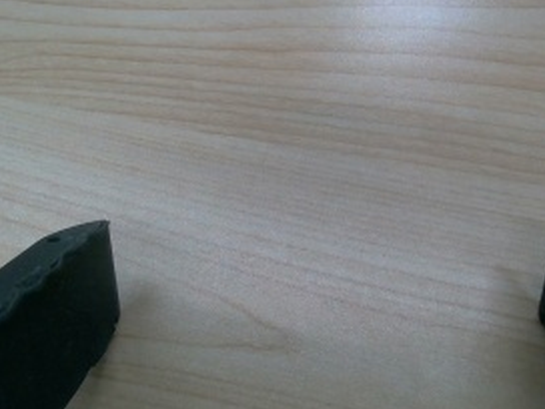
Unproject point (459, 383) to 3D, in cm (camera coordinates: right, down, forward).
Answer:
(3.9, 3.8, 8.9)

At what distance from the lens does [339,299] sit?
9.8cm

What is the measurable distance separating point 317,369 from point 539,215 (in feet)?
0.219

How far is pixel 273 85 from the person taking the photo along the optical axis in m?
0.127

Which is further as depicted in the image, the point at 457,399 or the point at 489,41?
the point at 489,41

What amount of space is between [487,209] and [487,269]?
0.052 ft

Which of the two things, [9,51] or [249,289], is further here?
[9,51]

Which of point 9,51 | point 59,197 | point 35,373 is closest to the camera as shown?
point 35,373

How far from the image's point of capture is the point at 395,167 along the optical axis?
11.3cm

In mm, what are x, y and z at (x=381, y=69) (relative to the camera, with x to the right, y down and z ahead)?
(33, -40, 128)

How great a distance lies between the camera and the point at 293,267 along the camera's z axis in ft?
0.335

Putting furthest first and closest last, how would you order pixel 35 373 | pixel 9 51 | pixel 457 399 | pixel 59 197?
1. pixel 9 51
2. pixel 59 197
3. pixel 457 399
4. pixel 35 373

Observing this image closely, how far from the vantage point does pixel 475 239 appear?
4.06 inches

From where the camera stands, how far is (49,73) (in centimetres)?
13.3

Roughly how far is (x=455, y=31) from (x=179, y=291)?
0.372 ft

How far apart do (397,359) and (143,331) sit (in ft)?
0.183

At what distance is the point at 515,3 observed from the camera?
139 millimetres

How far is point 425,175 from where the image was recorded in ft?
0.366

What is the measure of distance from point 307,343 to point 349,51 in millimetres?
87

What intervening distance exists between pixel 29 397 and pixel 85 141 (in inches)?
2.98

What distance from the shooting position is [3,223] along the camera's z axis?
0.364 feet

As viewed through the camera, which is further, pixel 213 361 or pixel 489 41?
pixel 489 41

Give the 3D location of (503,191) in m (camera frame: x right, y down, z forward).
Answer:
(0.059, -0.003, 0.108)
